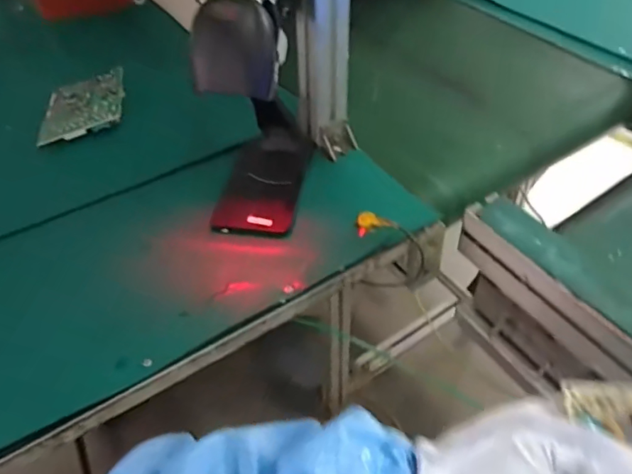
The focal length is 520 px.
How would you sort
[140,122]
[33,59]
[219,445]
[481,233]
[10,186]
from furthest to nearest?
[140,122] > [33,59] > [10,186] > [481,233] > [219,445]

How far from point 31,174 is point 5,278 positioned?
0.412 meters

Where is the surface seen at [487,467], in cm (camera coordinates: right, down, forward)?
(7.9, 10.5, 24.5)

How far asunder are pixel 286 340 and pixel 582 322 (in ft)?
4.210

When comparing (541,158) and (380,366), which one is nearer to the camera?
(541,158)

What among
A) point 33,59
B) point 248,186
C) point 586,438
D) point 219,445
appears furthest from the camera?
point 33,59

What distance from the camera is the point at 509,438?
246mm

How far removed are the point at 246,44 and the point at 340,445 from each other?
0.301m

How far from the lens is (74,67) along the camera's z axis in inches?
36.56

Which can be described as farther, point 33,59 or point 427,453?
point 33,59

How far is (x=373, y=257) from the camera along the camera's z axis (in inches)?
18.99

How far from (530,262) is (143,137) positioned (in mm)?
837

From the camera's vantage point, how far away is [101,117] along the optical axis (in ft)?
2.013

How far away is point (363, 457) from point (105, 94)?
553 mm

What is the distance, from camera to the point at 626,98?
2.219 feet

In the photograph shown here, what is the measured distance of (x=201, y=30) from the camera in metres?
0.393

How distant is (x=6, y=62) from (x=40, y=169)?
0.775 feet

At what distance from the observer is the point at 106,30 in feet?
3.016

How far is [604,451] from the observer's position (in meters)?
0.239

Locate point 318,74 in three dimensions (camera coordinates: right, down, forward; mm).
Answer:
(3, -172, 532)

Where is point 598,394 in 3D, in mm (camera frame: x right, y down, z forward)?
(154, 85, 283)

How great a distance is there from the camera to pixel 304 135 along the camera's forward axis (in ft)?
1.934

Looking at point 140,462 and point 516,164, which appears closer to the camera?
point 140,462
